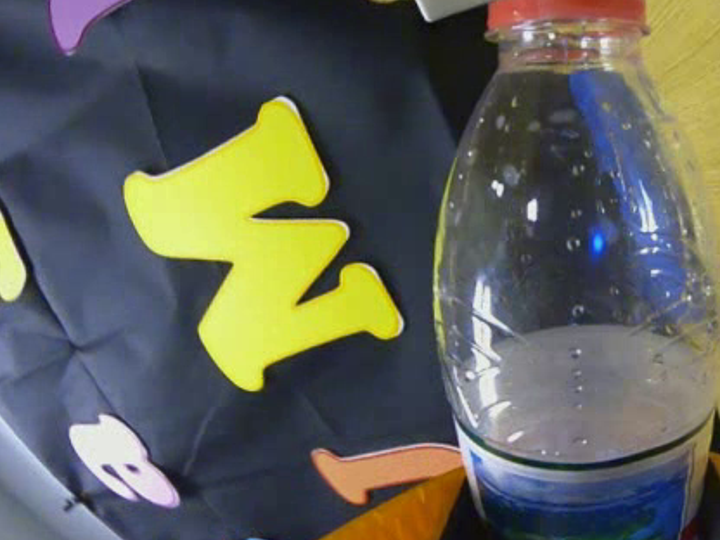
Along the camera's viewing axis, the spot at (687, 483) is 0.087 m out.
The spot at (333, 366) and the spot at (423, 417) sit about 0.137 m from each other.
Comparing the spot at (542, 182) and the spot at (333, 366), the smaller distance from the camera belongs to the spot at (542, 182).
The distance between the lens and the spot at (682, 61) is 0.318 m.
Out of the spot at (289, 310) and the spot at (191, 507), the one further from the camera is the spot at (191, 507).
The spot at (542, 182) and the spot at (682, 61) are 0.342 m apart.
